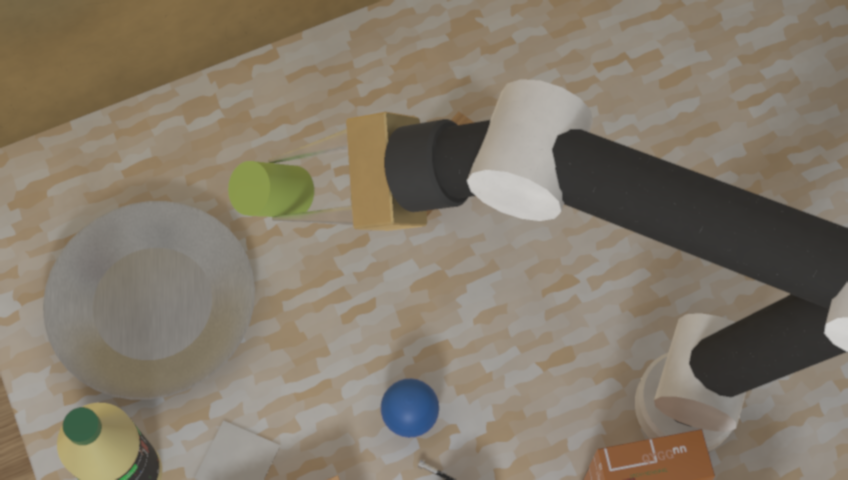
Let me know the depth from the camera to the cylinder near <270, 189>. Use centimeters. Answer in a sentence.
Along the camera's viewing axis, the cylinder near <270, 189> is 113 centimetres out.
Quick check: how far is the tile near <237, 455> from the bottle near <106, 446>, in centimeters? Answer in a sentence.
The straight-line distance between the tile near <237, 455> and the bottle near <106, 446> is 18 centimetres.
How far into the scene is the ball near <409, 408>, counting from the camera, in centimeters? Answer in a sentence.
From the viewpoint of this photo, the ball near <409, 408> is 124 centimetres away.
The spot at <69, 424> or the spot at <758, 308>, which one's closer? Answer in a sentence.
Measured from the camera, the closer of the spot at <758, 308> and the spot at <69, 424> is the spot at <69, 424>.
